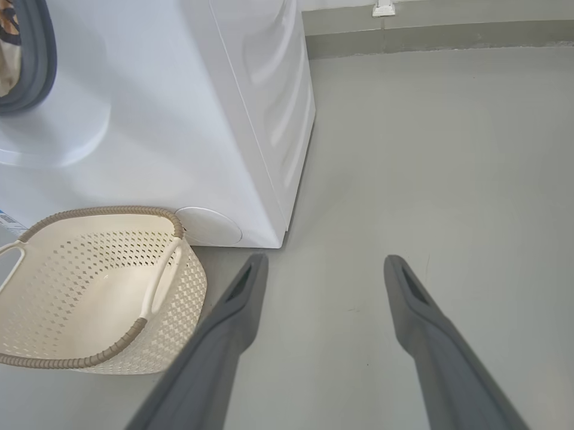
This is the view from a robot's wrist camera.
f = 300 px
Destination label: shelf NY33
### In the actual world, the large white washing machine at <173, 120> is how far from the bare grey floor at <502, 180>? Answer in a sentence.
Measured in 3D, the distance from the large white washing machine at <173, 120> to the bare grey floor at <502, 180> is 51.2 cm.

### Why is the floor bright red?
The floor isn't red; it is plain grey.

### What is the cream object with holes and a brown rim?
It is a laundry basket.

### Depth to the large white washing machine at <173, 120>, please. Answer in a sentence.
The depth of the large white washing machine at <173, 120> is 30.9 cm.

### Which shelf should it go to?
Shelf NY33

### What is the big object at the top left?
It is a white front-loading laundry machine.

